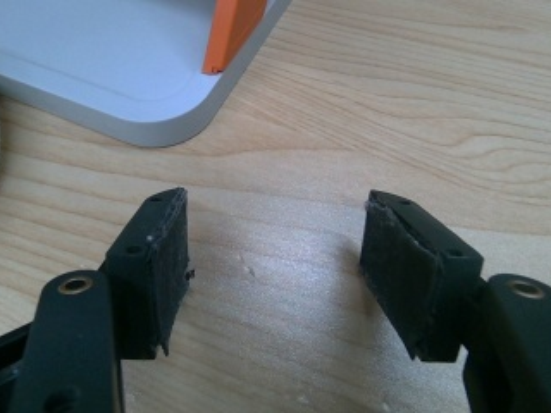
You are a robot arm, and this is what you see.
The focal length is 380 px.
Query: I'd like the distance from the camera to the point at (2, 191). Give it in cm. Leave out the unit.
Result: 11.3
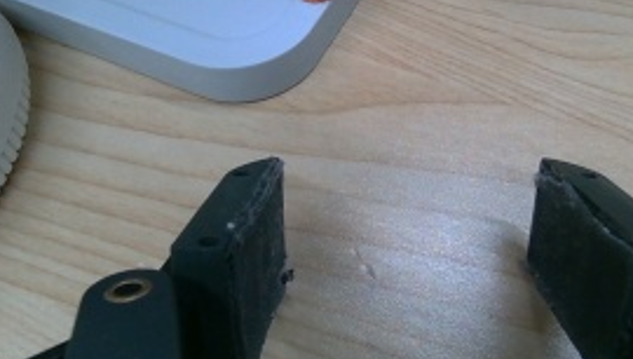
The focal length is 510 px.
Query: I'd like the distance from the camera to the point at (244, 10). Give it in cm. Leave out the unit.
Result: 13.4
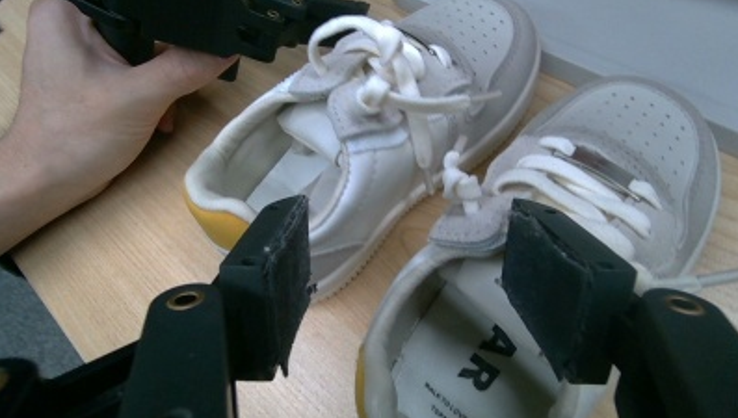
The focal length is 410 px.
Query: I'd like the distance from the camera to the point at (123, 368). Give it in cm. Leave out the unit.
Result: 6.4
